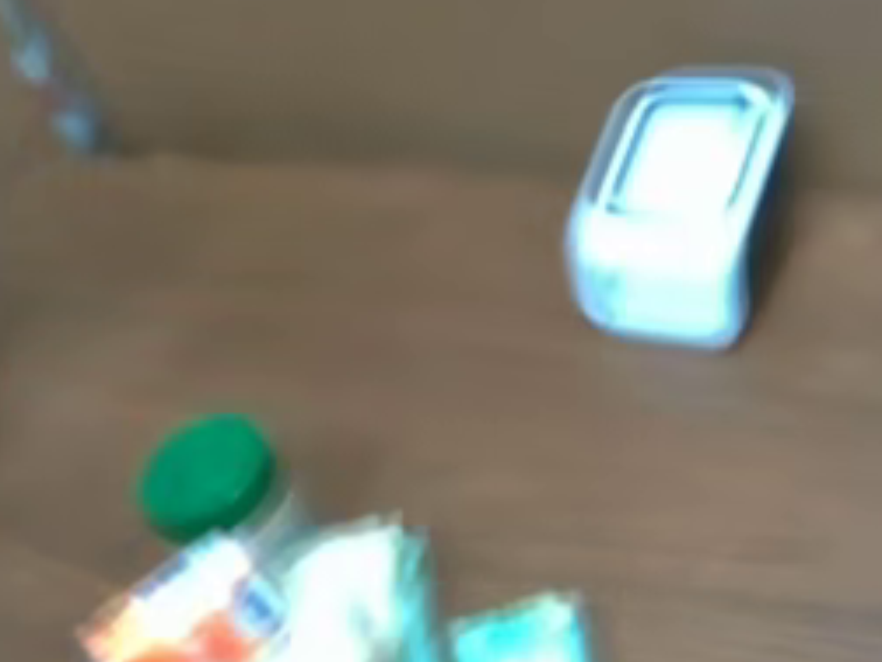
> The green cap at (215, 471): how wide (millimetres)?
65 mm
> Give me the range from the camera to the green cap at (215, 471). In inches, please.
20.5 in
